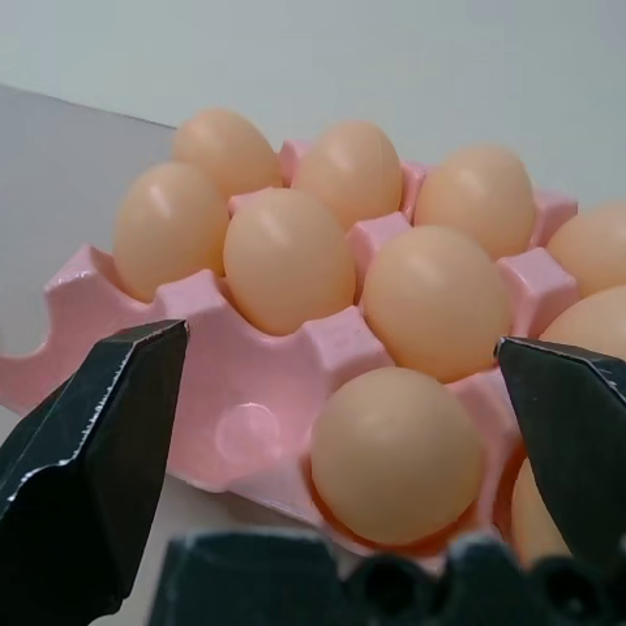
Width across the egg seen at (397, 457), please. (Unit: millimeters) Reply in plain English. To grasp the egg seen at (397, 457), the gripper must open about 38 mm.
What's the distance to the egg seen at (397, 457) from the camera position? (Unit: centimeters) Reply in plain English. Looking through the camera, the egg seen at (397, 457) is about 10.6 cm away.
